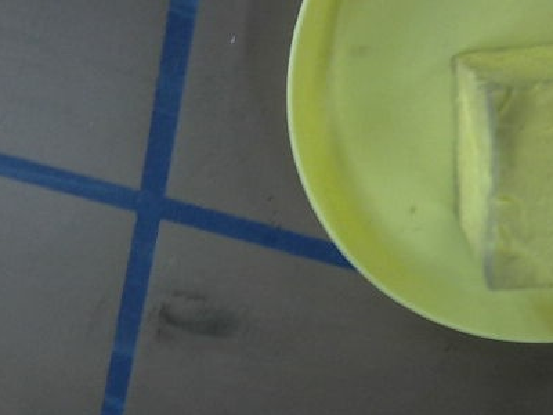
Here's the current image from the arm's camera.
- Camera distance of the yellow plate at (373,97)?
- 0.228m
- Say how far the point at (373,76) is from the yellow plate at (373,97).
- 0.007m
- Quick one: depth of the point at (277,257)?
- 0.260m
